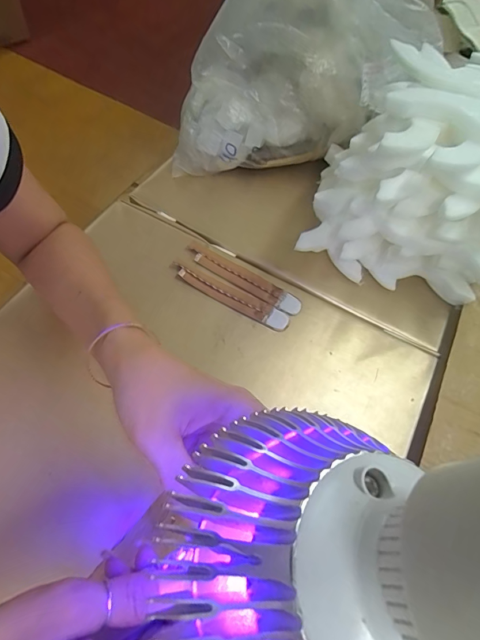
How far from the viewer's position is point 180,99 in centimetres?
182.4

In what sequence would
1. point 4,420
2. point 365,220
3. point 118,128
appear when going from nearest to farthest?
point 4,420 < point 365,220 < point 118,128

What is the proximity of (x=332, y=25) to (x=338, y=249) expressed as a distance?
254 mm

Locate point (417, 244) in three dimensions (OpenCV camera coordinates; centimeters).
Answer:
(18.9, -8.1, 40.6)

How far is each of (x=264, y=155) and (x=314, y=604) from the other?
20.84 inches

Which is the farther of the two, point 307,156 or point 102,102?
point 102,102

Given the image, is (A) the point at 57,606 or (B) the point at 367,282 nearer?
(A) the point at 57,606

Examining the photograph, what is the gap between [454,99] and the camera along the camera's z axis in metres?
0.37

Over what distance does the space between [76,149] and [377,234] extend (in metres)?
1.56

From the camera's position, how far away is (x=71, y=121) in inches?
63.11

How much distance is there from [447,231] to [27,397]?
444mm

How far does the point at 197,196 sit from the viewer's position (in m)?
0.52

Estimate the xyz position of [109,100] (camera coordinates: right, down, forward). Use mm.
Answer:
(-580, -979, 1662)

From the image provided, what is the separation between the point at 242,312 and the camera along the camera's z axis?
0.43m

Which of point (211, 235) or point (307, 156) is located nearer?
point (211, 235)

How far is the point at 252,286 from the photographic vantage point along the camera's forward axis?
445 mm

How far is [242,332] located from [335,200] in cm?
17.8

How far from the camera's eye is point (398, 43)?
40.2cm

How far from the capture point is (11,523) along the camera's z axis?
1.002 feet

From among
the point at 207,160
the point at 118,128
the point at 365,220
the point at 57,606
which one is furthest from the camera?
the point at 118,128

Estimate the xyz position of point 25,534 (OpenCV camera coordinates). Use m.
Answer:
(-0.175, 0.175, 0.301)

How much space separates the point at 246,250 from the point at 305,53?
0.24 metres

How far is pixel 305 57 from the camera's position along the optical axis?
451mm
